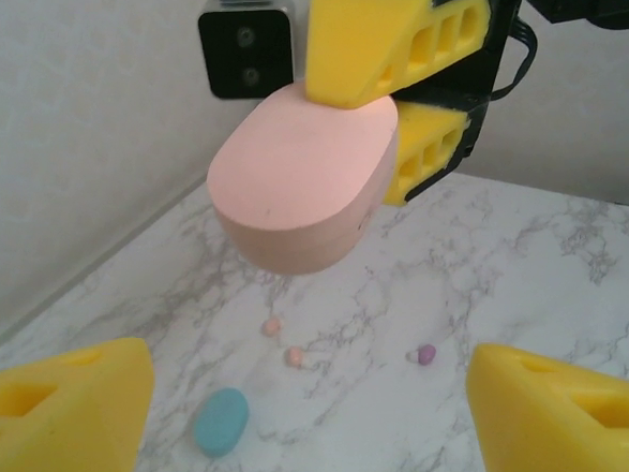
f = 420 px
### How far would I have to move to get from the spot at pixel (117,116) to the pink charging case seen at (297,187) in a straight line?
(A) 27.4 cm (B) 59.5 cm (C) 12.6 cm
(B) 59.5 cm

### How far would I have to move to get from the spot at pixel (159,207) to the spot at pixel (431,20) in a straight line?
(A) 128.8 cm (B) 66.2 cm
(B) 66.2 cm

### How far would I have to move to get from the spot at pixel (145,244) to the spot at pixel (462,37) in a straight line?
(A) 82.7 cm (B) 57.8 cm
(B) 57.8 cm

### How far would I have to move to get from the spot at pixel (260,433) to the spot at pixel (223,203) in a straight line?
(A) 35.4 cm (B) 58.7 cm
(A) 35.4 cm

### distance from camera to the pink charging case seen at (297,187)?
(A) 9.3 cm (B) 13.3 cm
(A) 9.3 cm

